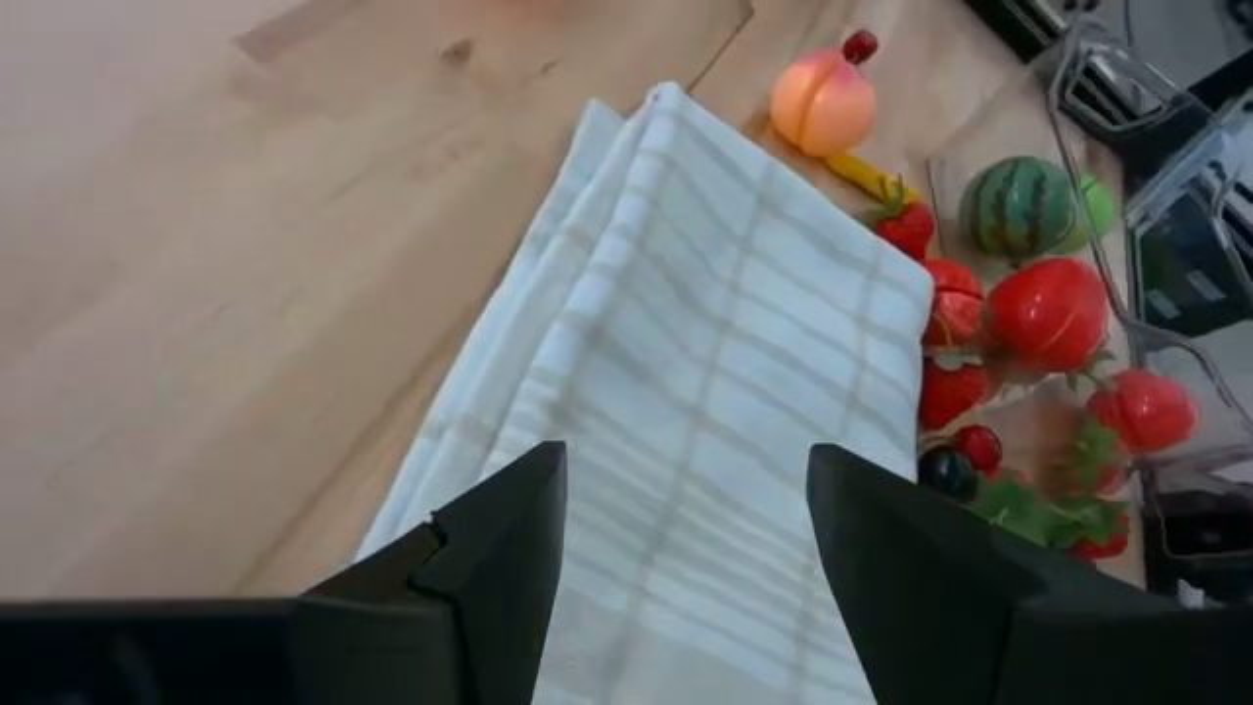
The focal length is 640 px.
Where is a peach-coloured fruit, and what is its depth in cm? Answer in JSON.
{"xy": [825, 91], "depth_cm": 32.3}
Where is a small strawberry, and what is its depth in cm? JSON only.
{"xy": [903, 224], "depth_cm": 33.4}
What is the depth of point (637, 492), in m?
0.20
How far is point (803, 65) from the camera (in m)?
0.33
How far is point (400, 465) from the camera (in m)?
0.19
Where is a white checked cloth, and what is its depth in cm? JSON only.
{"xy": [694, 341], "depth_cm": 22.9}
